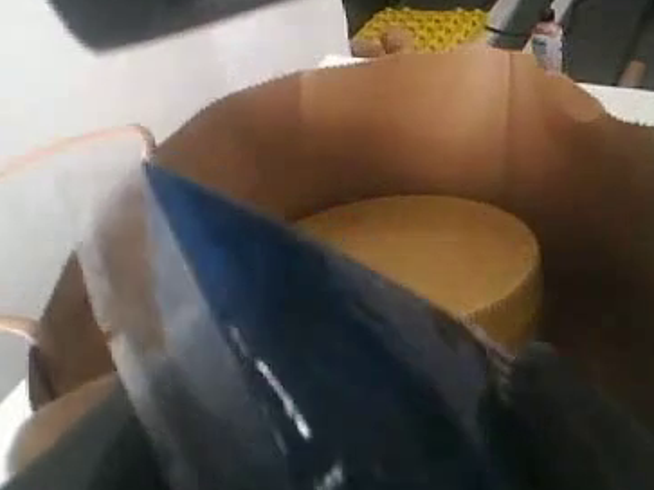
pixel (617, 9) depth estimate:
189.9 centimeters
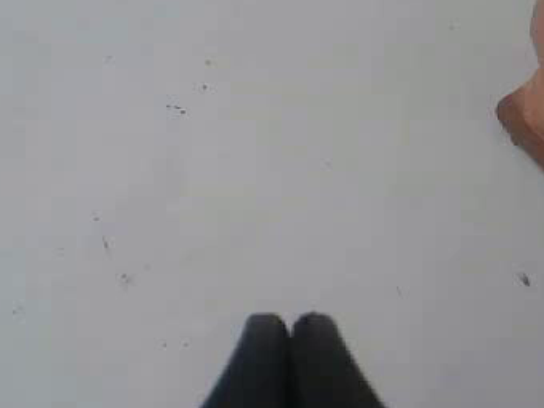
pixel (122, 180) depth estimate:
29.7 centimeters
